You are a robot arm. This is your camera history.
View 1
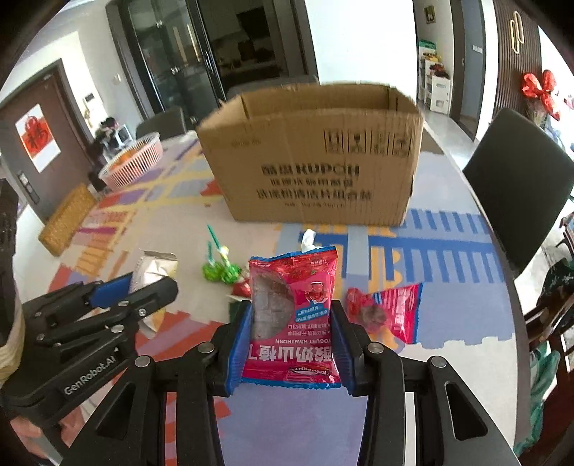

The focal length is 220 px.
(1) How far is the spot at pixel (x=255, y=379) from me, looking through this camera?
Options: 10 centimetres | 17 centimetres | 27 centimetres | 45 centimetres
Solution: 10 centimetres
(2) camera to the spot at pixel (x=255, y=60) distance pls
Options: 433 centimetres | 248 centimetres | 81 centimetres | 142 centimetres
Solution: 248 centimetres
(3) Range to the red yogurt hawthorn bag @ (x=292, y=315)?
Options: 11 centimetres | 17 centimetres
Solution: 11 centimetres
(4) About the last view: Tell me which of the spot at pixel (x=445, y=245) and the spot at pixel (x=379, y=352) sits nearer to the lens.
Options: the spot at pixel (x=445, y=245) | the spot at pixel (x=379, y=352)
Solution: the spot at pixel (x=379, y=352)
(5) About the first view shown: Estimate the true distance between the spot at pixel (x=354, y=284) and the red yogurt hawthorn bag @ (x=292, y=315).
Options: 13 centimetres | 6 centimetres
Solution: 13 centimetres
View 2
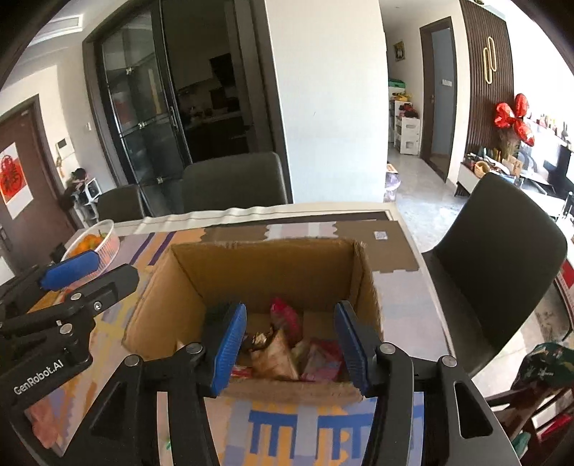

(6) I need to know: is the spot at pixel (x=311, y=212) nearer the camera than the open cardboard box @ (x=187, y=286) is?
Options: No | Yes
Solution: No
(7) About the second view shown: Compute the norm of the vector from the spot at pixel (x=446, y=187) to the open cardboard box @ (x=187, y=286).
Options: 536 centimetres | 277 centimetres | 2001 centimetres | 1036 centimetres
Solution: 277 centimetres
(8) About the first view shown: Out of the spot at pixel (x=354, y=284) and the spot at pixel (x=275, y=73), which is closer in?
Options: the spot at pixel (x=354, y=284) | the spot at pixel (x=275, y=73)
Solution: the spot at pixel (x=354, y=284)
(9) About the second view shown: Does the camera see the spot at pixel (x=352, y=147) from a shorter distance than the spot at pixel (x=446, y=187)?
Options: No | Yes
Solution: Yes
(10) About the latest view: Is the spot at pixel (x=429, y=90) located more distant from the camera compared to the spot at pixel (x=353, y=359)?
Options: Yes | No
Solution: Yes
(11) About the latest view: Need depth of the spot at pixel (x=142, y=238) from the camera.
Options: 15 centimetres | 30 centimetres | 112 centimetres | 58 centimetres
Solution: 58 centimetres
